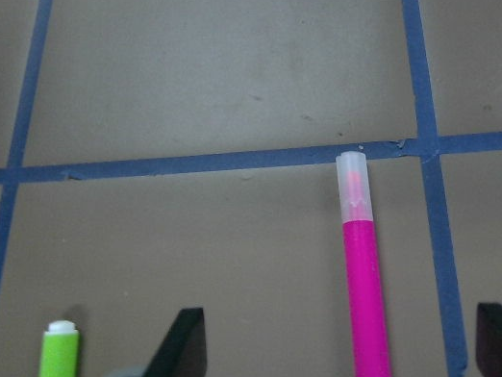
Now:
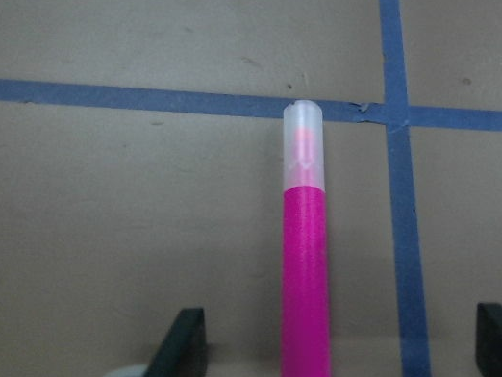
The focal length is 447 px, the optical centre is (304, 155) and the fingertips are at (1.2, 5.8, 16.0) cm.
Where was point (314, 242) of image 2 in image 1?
[368, 267]
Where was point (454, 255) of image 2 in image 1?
[484, 266]
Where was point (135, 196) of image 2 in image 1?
[238, 238]
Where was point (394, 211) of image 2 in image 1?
[432, 231]
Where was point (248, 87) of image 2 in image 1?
[309, 140]
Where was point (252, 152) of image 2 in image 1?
[318, 193]
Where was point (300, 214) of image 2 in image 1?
[355, 245]
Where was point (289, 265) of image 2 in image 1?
[352, 286]
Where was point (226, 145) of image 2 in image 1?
[298, 190]
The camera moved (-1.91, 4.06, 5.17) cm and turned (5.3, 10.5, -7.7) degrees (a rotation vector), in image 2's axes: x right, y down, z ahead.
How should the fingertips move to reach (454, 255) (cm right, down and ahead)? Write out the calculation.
Same point in image 1: (484, 266)
Lens distortion: small
Corrected for the turn = (484, 266) rotated by (-5.3, -10.5, 7.7) degrees = (380, 321)
Parallax in x = 380 − 454 = -74 px
Pixels from centre = 380 − 304 = 76 px
Depth = (focal length × move right − pixels from centre × move ahead) ÷ parallax = (447 × (-1.91) − 76 × 5.17) ÷ (-74) = (-853.77 − 392.92) ÷ (-74) = -1246.69 ÷ (-74) = 16.8 cm
Right of the camera = (x − centre x) × depth ÷ focal length = (454 − 304) × 16.8 ÷ 447 = 5.6 cm
Down from the camera = (y − centre y) × depth ÷ focal length = (255 − 155) × 16.8 ÷ 447 = 3.8 cm
From the fingertips = (right, down, depth) − fingertips = (5.6, 3.8, 16.8) − (1.2, 5.8, 16.0) = (4.4, -2.0, 0.8) cm
Between the fingers? maybe
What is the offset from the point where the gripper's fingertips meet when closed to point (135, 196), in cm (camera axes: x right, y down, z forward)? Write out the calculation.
Same point in image 1: (238, 238)
Lens distortion: small
Corrected for the turn = (238, 238) rotated by (-5.3, -10.5, 7.7) degrees = (134, 271)
Parallax in y = 271 − 196 = 75 px
Pixels from centre = 271 − 155 = 116 px
Depth = (focal length × move down − pixels from centre × move ahead) ÷ parallax = (447 × 4.06 − 116 × 5.17) ÷ 75 = (1814.82 − 599.72) ÷ 75 = 1215.1 ÷ 75 = 16.2 cm
Right of the camera = (x − centre x) × depth ÷ focal length = (135 − 304) × 16.2 ÷ 447 = -6.1 cm
Down from the camera = (y − centre y) × depth ÷ focal length = (196 − 155) × 16.2 ÷ 447 = 1.5 cm
From the fingertips = (right, down, depth) − fingertips = (-6.1, 1.5, 16.2) − (1.2, 5.8, 16.0) = (-7.3, -4.3, 0.2) cm
Between the fingers? no
